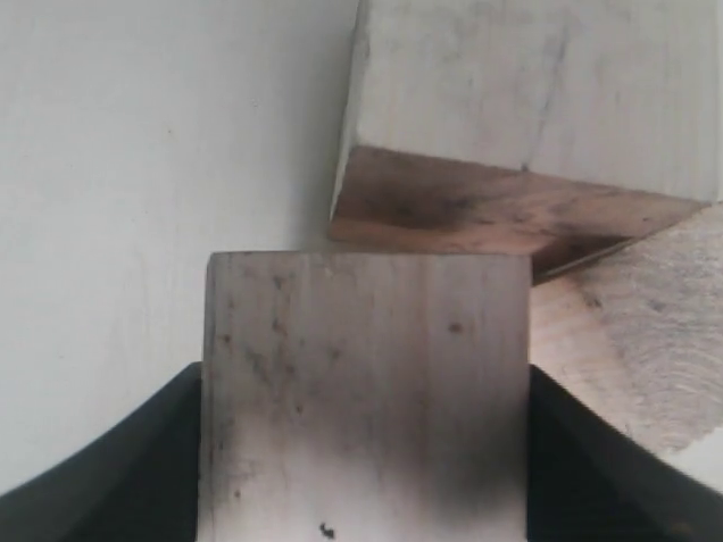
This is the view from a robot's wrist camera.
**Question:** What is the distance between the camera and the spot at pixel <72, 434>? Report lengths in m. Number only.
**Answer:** 0.170

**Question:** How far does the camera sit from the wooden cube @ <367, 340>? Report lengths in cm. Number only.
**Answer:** 9.4

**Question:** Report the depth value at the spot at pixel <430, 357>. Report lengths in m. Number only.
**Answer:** 0.095

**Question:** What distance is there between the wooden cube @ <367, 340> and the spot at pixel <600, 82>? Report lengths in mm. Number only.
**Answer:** 77

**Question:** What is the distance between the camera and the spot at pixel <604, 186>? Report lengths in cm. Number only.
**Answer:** 11.7

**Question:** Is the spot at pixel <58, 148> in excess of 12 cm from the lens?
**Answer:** yes

